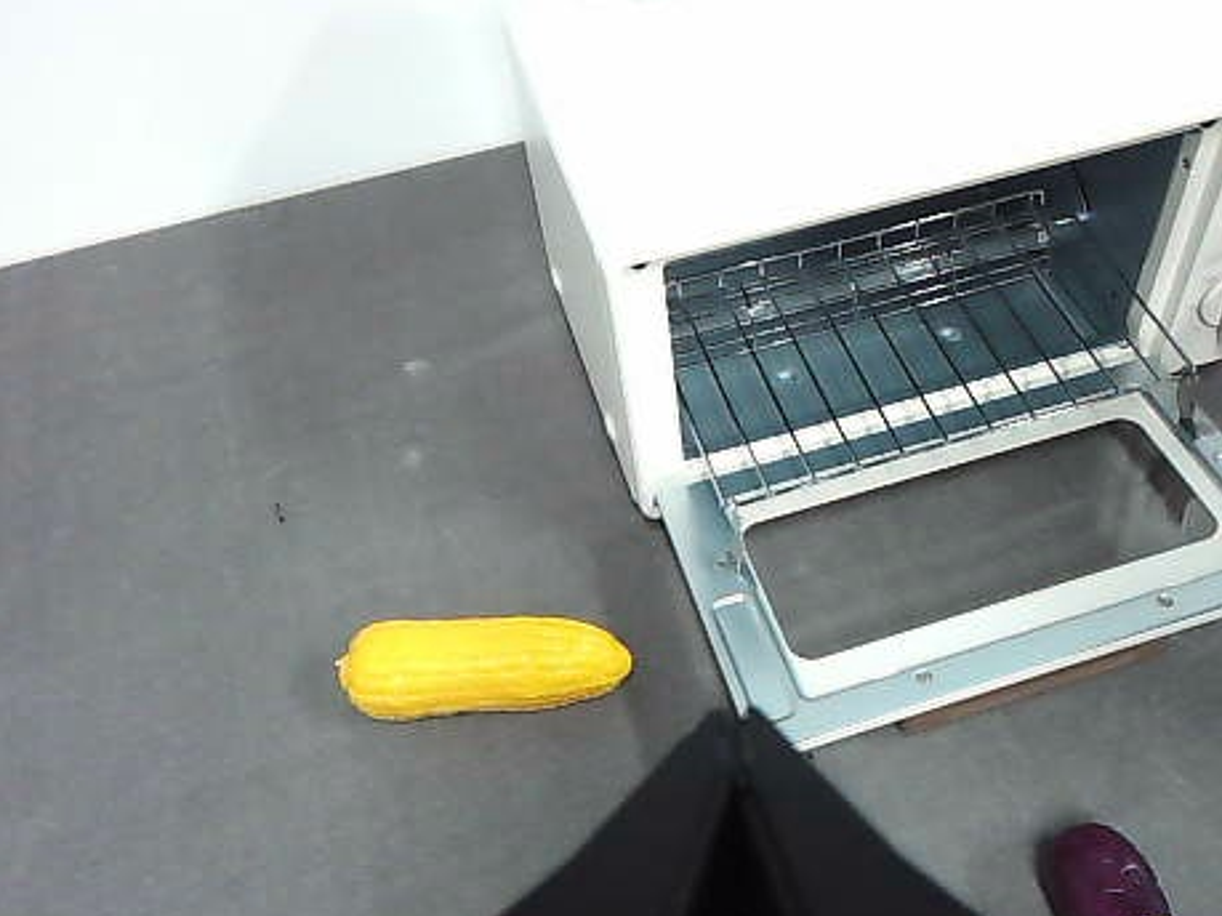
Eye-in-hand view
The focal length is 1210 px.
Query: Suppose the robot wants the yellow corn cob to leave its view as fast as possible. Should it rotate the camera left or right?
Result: Right.
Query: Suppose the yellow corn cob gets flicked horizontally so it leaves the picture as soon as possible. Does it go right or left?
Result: Left.
